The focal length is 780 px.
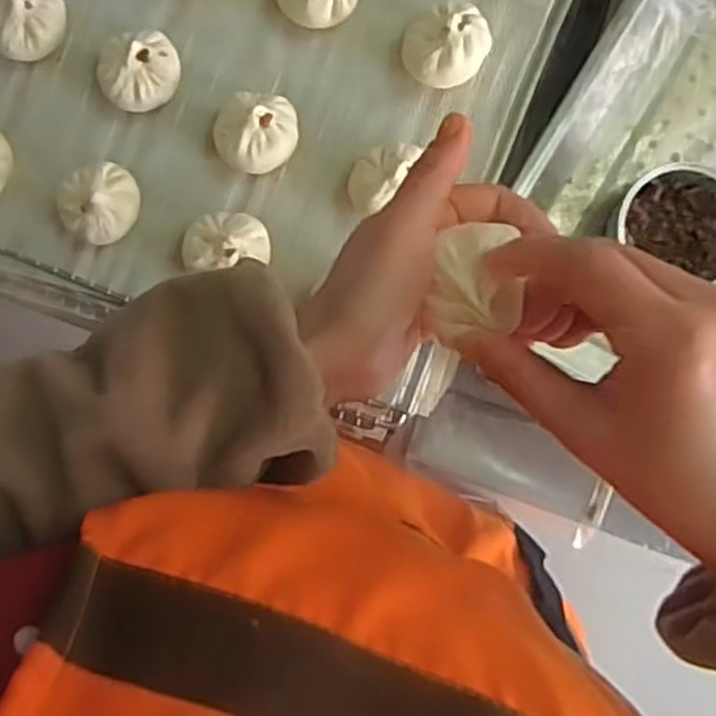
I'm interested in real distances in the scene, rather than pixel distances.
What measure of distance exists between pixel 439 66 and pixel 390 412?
23.2cm

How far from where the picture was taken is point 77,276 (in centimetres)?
51.8

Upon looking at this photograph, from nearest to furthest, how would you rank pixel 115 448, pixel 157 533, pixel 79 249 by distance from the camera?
1. pixel 157 533
2. pixel 115 448
3. pixel 79 249

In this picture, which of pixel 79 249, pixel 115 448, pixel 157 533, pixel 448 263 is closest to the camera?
pixel 157 533

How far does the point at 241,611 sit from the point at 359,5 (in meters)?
0.44

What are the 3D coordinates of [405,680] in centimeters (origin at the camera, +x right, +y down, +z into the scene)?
(1.1, 9.4, 24.4)

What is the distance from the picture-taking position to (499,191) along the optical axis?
0.35 m

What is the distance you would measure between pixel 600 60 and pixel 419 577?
400mm

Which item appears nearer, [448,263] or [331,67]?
[448,263]

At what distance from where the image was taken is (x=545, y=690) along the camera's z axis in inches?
10.47

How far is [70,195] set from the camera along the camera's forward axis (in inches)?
19.15

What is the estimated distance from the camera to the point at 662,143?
0.57 m

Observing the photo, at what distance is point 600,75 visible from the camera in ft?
1.79

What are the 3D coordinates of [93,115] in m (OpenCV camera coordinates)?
(-0.187, -0.171, 0.517)

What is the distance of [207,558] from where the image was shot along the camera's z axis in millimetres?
261

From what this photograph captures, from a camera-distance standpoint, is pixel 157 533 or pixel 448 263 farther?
pixel 448 263

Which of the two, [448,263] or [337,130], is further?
[337,130]

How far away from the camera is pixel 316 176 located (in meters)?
0.53

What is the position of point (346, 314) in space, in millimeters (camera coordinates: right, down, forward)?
(-7, -18, 317)

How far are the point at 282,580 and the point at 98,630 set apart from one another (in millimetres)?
63

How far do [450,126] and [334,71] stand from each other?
0.796 feet

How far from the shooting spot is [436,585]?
293 millimetres

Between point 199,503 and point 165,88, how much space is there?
32.3 cm
